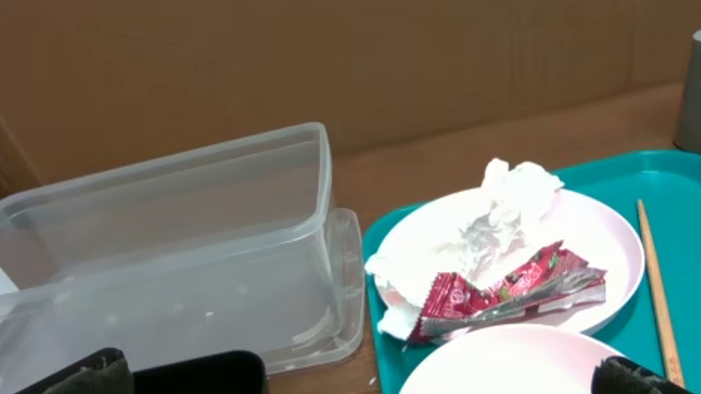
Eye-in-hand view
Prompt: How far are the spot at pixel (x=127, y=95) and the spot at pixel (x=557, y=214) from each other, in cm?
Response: about 50.9 cm

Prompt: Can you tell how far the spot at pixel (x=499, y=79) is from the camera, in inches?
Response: about 23.0 in

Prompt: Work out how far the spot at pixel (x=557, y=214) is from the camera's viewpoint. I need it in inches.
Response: about 15.3 in

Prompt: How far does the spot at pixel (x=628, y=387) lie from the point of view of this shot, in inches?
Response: about 3.2 in

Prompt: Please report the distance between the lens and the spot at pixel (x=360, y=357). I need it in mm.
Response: about 322 mm

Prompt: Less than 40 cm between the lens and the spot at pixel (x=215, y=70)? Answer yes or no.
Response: no

